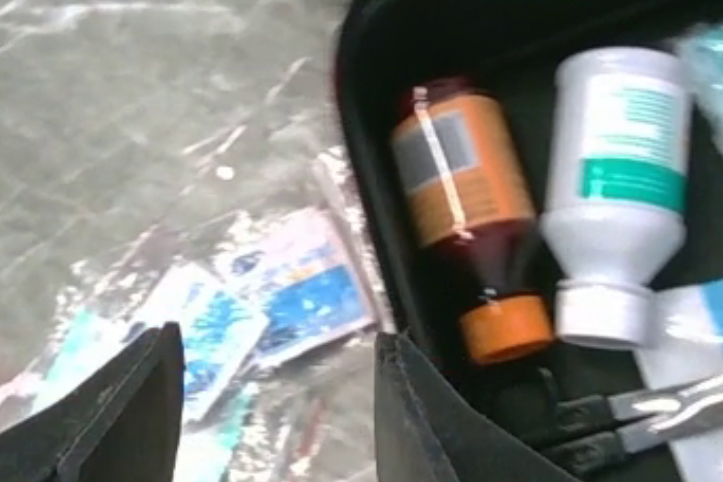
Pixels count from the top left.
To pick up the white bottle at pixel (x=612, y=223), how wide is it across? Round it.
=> Roughly 4 centimetres
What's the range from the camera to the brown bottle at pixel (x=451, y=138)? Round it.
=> Roughly 32 centimetres
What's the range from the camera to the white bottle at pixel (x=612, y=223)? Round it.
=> Roughly 30 centimetres
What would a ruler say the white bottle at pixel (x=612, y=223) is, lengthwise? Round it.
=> Roughly 10 centimetres
